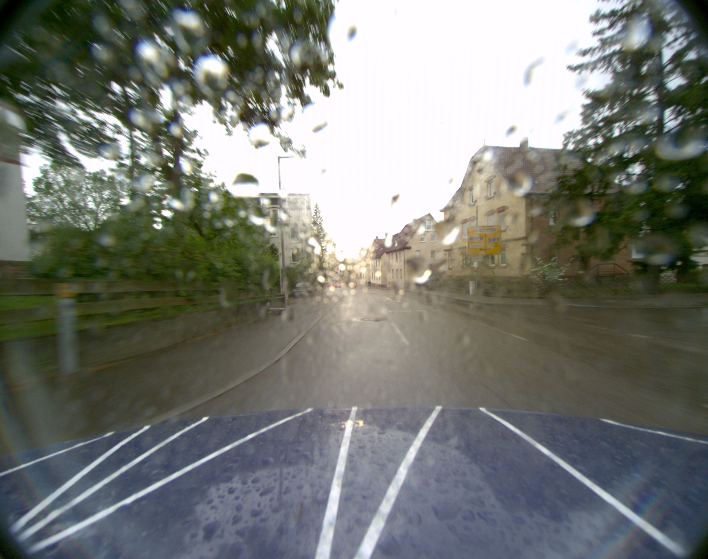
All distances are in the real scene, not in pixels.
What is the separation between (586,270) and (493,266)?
6.66m

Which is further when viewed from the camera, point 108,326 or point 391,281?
point 391,281

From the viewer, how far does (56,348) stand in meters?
3.56

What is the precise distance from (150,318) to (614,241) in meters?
17.7

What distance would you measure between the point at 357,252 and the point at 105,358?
73697mm

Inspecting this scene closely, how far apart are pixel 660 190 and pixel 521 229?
32.1ft

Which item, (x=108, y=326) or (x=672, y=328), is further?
(x=672, y=328)

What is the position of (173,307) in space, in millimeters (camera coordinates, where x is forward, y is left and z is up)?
(6264, 4594, -639)

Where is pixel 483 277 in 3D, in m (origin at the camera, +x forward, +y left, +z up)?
(23.03, -11.88, 0.39)

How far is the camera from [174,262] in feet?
19.5

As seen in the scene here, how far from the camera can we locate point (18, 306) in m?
3.75

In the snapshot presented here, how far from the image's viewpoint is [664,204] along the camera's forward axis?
9397 millimetres

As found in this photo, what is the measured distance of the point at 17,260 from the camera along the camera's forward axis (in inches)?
431

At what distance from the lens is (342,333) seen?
7769 mm

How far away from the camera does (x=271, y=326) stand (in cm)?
896

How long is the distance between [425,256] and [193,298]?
128 feet

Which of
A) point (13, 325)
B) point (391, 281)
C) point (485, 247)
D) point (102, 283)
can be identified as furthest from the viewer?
point (391, 281)

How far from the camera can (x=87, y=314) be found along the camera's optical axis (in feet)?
14.7

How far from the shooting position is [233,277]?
344 inches

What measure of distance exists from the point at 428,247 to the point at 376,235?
3566 centimetres

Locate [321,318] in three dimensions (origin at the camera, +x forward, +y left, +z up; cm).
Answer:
(1075, 149, -156)

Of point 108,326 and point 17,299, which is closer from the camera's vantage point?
point 17,299

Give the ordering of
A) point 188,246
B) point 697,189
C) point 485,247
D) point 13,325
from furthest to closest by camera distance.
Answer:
point 485,247 > point 697,189 > point 188,246 > point 13,325
